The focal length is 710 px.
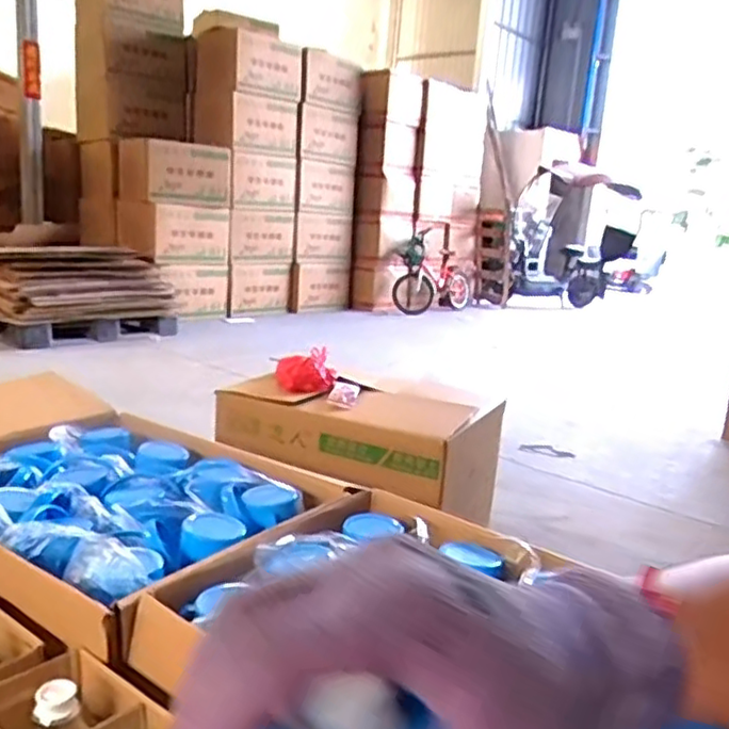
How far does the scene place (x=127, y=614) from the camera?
91.8cm

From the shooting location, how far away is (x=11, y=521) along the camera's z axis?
1.12 meters

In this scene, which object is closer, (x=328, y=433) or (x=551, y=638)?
(x=551, y=638)

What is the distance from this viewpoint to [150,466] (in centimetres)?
142.3

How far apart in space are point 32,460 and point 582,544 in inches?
67.49

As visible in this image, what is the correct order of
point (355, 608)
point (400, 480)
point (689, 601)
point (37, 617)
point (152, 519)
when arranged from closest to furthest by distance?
point (355, 608), point (689, 601), point (37, 617), point (152, 519), point (400, 480)

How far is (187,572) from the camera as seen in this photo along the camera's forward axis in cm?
100.0

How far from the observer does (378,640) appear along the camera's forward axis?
202mm

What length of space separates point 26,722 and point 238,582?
1.007ft

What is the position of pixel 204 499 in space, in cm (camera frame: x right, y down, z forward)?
(-30.0, 25.3, 131.6)

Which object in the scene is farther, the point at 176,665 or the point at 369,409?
the point at 369,409

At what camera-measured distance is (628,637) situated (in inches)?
9.64

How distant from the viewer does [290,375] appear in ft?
6.94

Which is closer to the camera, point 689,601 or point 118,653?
point 689,601

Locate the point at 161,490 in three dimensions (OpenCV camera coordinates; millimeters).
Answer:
(-389, 243, 1351)

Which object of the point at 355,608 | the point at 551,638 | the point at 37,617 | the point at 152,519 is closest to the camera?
the point at 355,608

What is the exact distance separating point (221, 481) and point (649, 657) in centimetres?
117.7

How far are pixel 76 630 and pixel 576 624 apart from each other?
2.889 feet

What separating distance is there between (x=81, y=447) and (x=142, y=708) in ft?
2.71

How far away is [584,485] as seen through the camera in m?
2.75

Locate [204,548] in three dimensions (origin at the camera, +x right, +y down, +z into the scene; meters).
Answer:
(-0.259, 0.298, 1.136)

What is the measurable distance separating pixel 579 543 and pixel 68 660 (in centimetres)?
180.5

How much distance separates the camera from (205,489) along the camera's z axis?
1.33m
